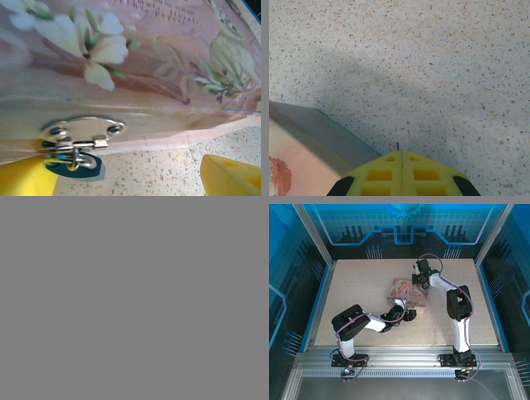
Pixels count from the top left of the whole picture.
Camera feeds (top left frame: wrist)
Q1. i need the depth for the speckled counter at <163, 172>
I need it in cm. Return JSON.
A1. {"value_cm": 14.2}

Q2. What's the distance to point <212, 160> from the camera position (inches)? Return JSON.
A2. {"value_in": 3.2}

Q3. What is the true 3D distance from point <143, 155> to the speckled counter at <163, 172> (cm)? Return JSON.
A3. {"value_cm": 2.1}

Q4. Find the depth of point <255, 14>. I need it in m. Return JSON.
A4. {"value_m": 0.519}

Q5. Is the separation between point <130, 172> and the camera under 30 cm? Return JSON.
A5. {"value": true}

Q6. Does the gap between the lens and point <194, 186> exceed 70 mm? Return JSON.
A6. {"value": true}

